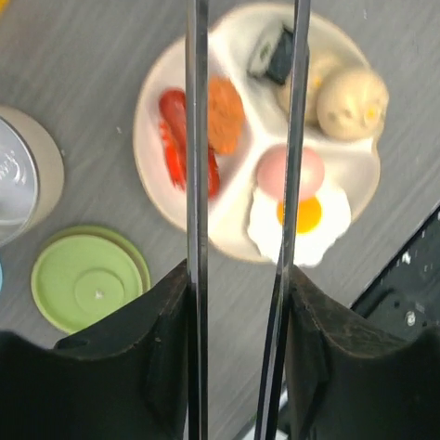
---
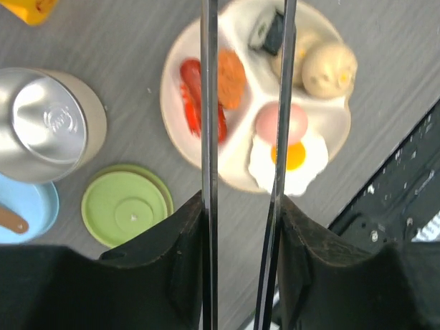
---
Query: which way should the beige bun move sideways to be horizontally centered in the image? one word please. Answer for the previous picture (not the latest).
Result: left
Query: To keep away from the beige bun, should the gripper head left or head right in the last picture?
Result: left
